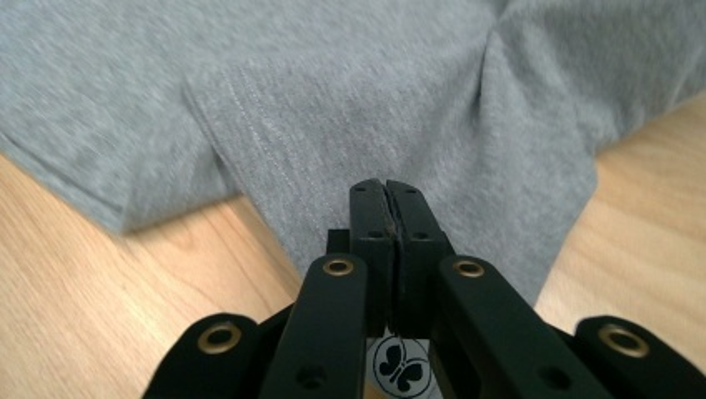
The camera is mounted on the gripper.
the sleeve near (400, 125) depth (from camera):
13.8cm
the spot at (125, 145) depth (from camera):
13.9cm
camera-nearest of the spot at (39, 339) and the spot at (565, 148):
the spot at (39, 339)
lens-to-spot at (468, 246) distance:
11.4cm
